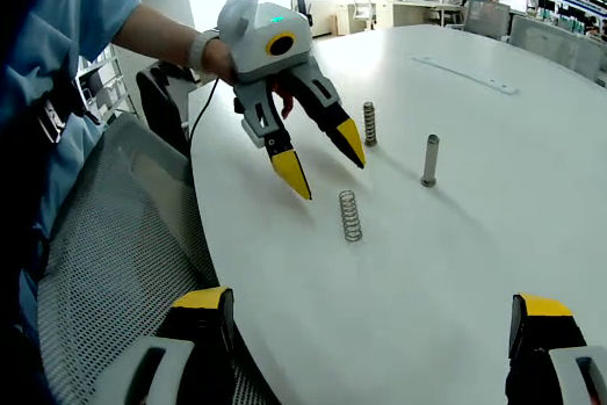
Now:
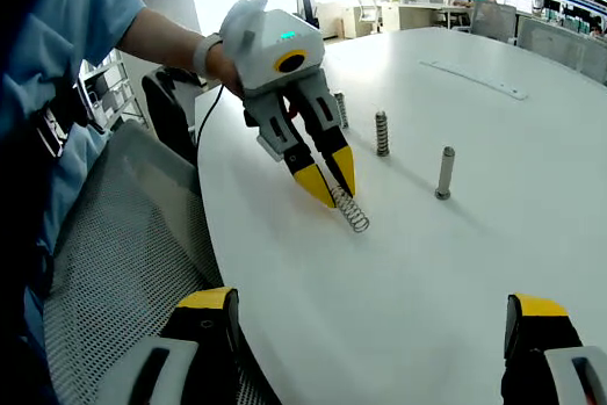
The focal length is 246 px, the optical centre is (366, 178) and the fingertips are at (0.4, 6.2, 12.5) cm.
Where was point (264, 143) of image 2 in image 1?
[248, 129]
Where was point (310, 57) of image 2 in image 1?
[299, 41]
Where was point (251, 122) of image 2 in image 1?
[239, 108]
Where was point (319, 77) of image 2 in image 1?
[310, 62]
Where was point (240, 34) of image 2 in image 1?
[235, 20]
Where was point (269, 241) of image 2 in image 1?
[260, 231]
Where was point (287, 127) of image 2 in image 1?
[270, 112]
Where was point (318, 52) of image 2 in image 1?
[306, 38]
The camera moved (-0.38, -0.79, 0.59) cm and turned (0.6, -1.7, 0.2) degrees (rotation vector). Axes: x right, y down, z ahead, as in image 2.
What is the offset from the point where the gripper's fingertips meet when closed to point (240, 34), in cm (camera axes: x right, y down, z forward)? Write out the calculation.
Same point in image 1: (235, 20)
Lens distortion: too large to triangulate
Depth by eye ~ 14.2 cm
Right of the camera ~ -9.3 cm
Down from the camera ~ -10.8 cm
Offset = (right, down, depth) - fingertips = (-9.3, -10.8, 14.2) - (0.4, 6.2, 12.5) = (-9.7, -17.0, 1.7) cm
Would the fingertips close on that exact spot? no
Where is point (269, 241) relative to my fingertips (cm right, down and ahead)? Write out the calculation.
Same point in image 1: (260, 231)
Lens distortion: small
Without the rotation = (260, 231) rotated by (-0.6, 1.7, -0.2) degrees = (269, 233)
Shift in y = 233 - 241 = -8 px, too small to triangulate
Depth by eye ~ 23.0 cm
Right of the camera ~ -9.8 cm
Down from the camera ~ 6.4 cm
Offset = (right, down, depth) - fingertips = (-9.8, 6.4, 23.0) - (0.4, 6.2, 12.5) = (-10.2, 0.2, 10.5) cm
Would the fingertips close on that exact spot? no
